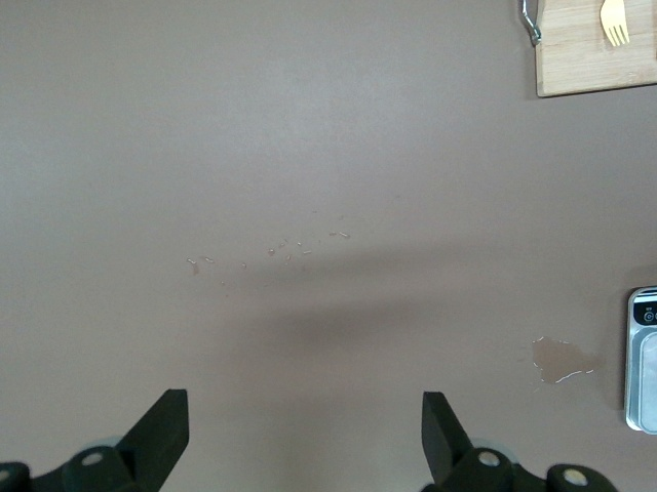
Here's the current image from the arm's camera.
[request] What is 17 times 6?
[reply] It is 102
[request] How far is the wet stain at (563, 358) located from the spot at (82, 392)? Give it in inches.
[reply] 26.8 in
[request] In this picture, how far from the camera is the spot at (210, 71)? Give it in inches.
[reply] 18.9 in
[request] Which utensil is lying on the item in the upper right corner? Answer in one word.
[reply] Fork
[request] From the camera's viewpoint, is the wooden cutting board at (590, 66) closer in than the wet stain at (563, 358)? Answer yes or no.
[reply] yes
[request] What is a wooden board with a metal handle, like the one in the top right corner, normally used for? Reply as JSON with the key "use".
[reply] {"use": "cutting or serving food"}
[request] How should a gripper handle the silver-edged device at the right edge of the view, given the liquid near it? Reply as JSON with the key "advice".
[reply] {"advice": "Grip it gently by its sides, lift it straight up and keep it away from the liquid."}
